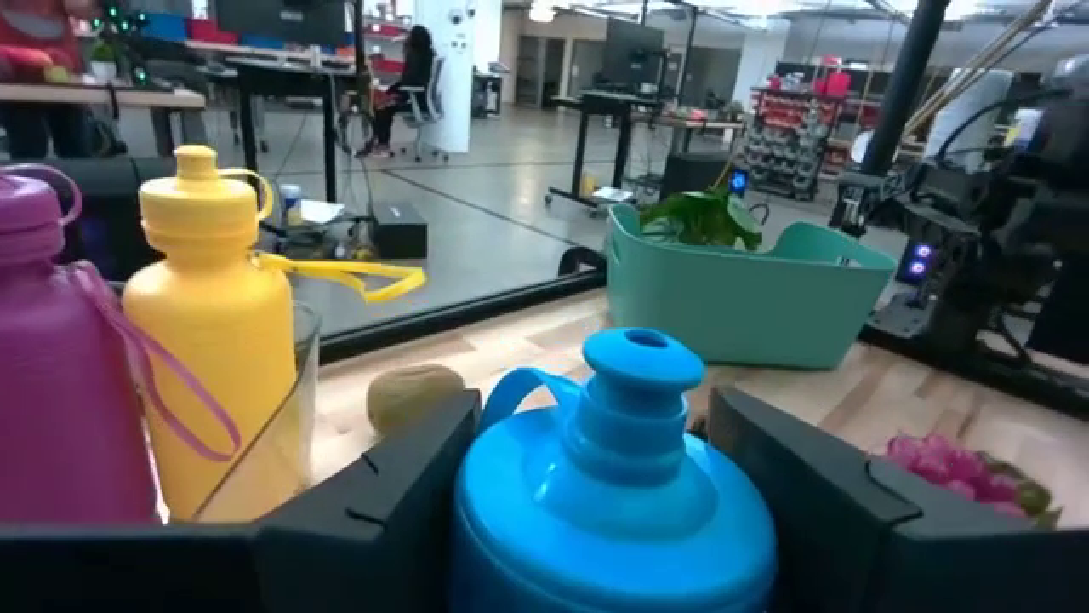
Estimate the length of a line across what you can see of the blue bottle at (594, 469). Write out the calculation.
Physical size ~ 4.4 cm
Opposite edges: (460, 469), (741, 469)
Size in pixels = 741 - 460 = 281 px
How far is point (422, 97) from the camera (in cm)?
570.9
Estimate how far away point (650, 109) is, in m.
4.70
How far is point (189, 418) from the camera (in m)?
0.26
